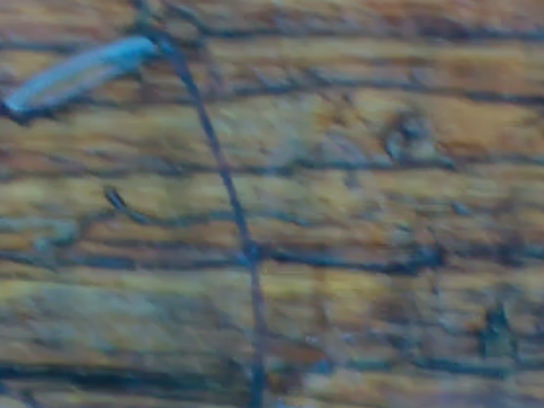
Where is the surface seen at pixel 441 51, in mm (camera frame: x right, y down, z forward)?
(57, -51, 298)

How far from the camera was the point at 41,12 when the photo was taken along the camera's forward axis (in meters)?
0.303

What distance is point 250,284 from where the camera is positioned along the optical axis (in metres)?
0.310

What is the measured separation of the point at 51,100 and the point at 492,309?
16.8 centimetres

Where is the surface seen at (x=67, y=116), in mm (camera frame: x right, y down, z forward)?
(-68, -29, 307)

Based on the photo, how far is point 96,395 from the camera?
1.040ft

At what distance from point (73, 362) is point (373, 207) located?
0.391 feet

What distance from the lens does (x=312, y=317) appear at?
0.310 meters

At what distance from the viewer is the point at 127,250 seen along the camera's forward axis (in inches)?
12.24

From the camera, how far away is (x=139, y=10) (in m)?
0.302

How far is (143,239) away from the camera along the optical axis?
1.017 feet

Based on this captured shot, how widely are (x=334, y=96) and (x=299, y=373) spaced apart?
99 millimetres

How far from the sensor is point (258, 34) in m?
0.301

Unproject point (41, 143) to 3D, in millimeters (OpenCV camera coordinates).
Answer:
(-77, -20, 308)

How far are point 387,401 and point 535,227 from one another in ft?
0.268

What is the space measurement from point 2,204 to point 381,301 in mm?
134

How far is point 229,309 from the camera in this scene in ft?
1.022

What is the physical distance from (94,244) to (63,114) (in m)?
0.045
